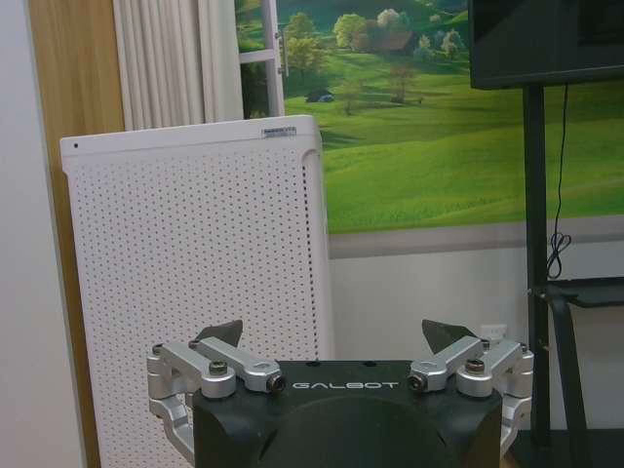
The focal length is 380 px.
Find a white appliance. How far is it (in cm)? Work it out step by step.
Location: (194, 283)
Edges: (82, 306), (328, 282)
Apparent size = √((328 - 82)² + (306 - 282)²) = 247 px
Physical size ≈ 56.2 cm
Distance from the camera = focal length × physical size / apparent size = 380 × 56.2 / 247 = 86.5 cm
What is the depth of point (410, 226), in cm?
129.1
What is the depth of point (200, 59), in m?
1.173
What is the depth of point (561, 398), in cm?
128.0
